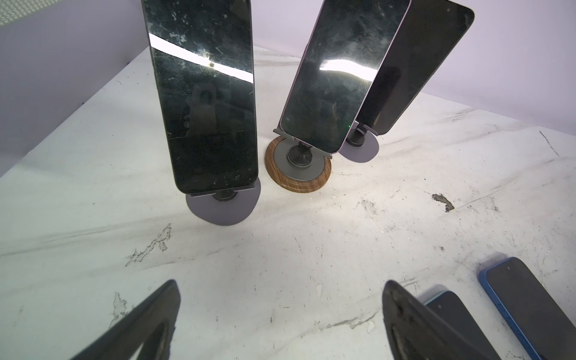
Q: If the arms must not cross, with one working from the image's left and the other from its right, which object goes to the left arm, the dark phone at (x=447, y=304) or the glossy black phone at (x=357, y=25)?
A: the glossy black phone
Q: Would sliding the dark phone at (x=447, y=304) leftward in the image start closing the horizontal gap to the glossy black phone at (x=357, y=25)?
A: yes
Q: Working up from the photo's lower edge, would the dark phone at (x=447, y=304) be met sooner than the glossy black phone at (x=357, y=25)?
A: yes
